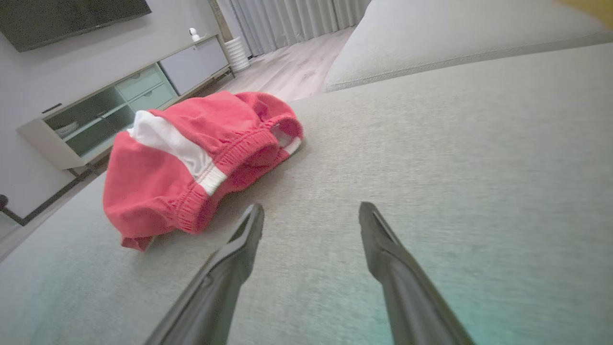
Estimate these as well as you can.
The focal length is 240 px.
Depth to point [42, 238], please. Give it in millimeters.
346 mm
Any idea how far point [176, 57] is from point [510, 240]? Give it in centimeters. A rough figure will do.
274 cm
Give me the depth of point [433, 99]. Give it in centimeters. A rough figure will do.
24 cm
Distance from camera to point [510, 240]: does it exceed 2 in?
Yes
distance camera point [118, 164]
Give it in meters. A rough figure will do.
0.19 m
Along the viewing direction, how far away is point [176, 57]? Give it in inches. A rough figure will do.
85 in
